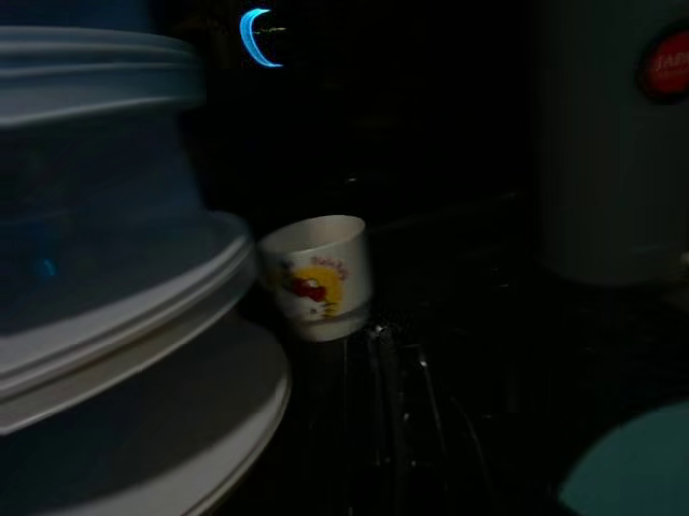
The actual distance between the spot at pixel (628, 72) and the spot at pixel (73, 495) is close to 403 mm.
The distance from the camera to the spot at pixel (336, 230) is 375 mm.
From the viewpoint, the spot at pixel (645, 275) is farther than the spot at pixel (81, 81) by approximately 180 mm.
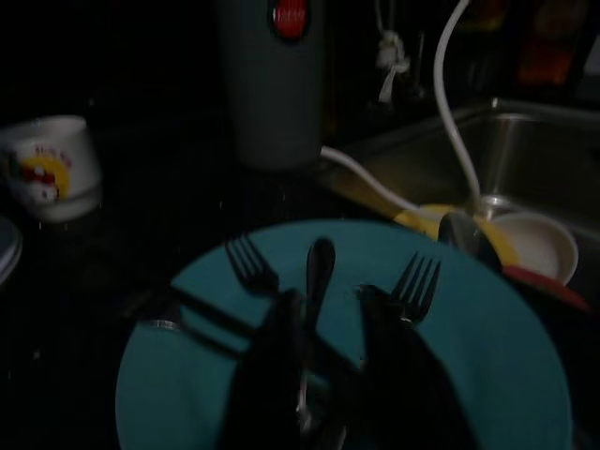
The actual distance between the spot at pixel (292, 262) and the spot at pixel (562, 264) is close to 469 mm.
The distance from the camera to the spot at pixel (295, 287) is 258 mm.
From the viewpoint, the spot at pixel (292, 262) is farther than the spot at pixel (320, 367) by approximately 115 mm.
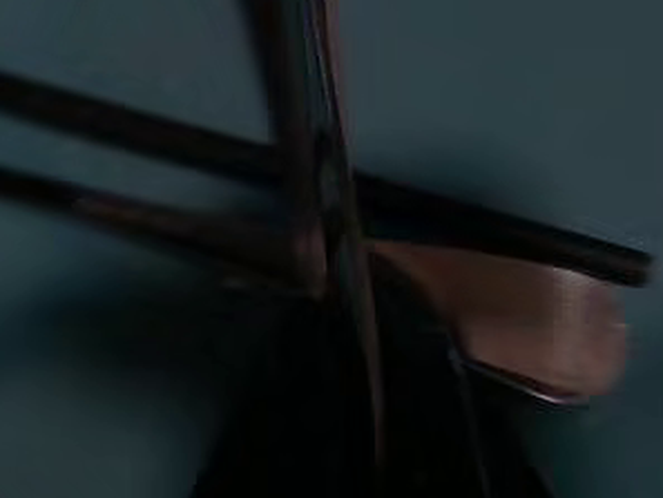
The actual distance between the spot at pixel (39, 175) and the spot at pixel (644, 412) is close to 93 mm.
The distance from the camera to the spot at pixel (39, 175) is 141 mm.
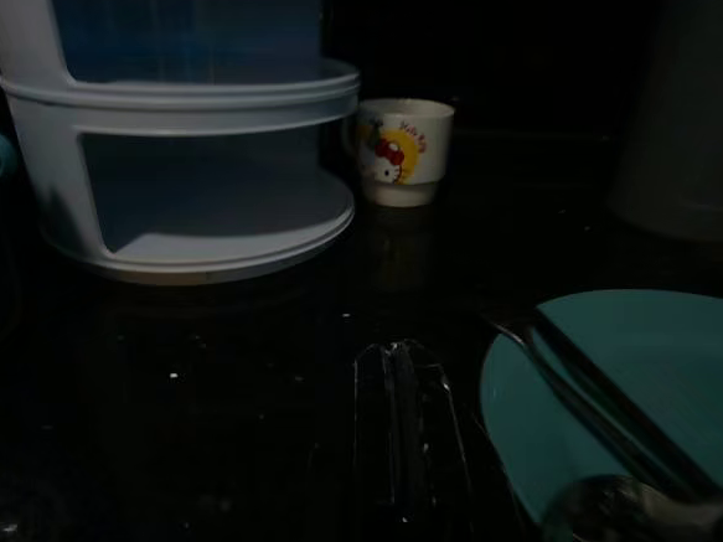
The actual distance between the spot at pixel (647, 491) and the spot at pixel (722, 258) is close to 331 mm.
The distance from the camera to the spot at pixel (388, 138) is 416 mm.
